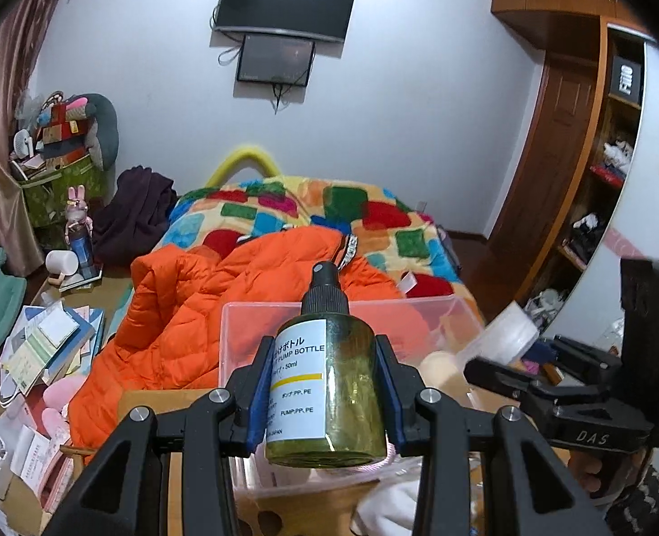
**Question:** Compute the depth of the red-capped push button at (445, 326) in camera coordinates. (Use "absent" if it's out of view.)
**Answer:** absent

**Question:** distance camera the point at (556, 248)
**Answer:** About 1.157 meters

**Question:** Estimate the true distance between the point at (398, 185) and the point at (335, 116).
**Answer:** About 0.698 meters

**Question:** Which of the point at (294, 117) or the green pump bottle is the shorter distance from the camera? (Use "absent" if it's out of view.)
**Answer:** The green pump bottle

**Question:** Locate an orange jacket and estimate the distance from the camera (m). (Use "absent" if it's out of view.)
**Answer:** (200, 315), 0.324 meters

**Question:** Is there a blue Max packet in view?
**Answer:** Nope

